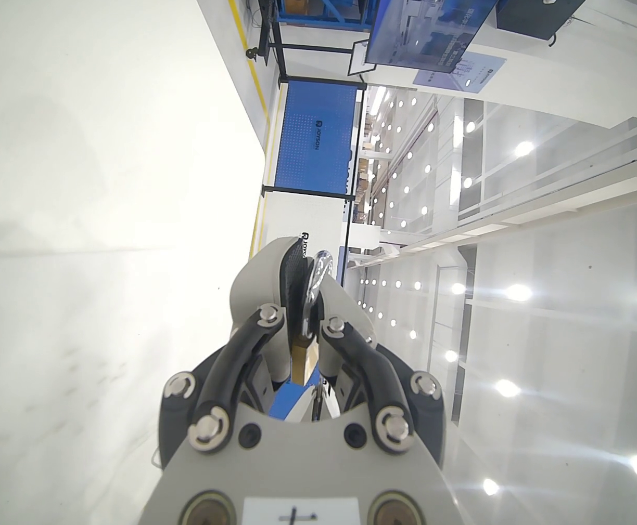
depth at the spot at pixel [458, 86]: 3.1m
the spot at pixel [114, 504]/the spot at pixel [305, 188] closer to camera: the spot at pixel [114, 504]
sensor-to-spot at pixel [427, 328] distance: 6.5m
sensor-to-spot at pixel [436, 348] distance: 6.3m
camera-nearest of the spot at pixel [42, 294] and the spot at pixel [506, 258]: the spot at pixel [42, 294]
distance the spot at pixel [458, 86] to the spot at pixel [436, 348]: 5.6m
